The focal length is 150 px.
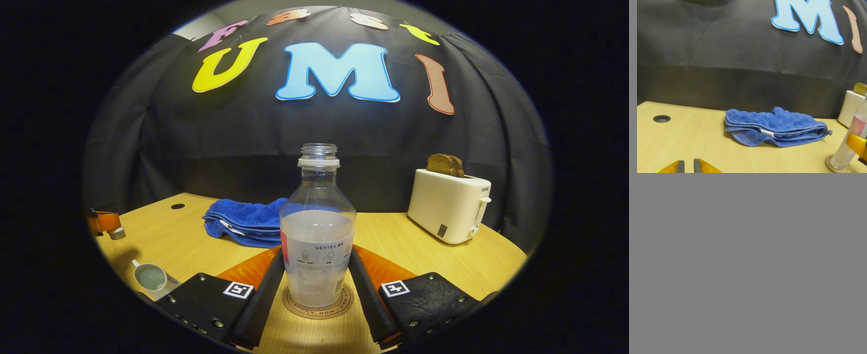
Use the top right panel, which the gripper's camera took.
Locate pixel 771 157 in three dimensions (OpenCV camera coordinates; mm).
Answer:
(65, 187, 315)

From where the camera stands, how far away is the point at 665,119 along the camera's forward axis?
1.292ft

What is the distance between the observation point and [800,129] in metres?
0.410

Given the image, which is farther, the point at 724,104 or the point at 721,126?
the point at 724,104

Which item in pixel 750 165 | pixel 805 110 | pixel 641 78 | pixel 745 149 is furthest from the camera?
pixel 805 110

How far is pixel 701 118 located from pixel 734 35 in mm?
352

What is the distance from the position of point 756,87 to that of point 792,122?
0.191 meters

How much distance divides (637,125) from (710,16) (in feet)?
1.637

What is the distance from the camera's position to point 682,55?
1.524 feet

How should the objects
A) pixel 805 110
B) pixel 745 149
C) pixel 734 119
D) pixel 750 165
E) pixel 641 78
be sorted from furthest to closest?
pixel 805 110, pixel 641 78, pixel 734 119, pixel 745 149, pixel 750 165

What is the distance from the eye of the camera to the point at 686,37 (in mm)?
458

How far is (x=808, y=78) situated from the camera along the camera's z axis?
57.2 cm

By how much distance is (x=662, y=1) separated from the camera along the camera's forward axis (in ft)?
1.299

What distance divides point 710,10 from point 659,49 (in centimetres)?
26.0

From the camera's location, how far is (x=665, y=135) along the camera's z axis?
0.307 meters

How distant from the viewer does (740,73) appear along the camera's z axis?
519mm

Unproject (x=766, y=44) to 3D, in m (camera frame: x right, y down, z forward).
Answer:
(0.064, -0.171, 0.522)

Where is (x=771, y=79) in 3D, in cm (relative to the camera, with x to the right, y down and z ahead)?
(7.6, -2.8, 54.5)

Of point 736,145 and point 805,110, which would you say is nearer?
point 736,145

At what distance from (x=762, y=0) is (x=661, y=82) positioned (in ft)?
1.836

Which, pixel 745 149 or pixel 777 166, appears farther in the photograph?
pixel 745 149

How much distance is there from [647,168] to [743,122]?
0.276 metres

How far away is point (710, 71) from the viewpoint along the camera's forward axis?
497 mm
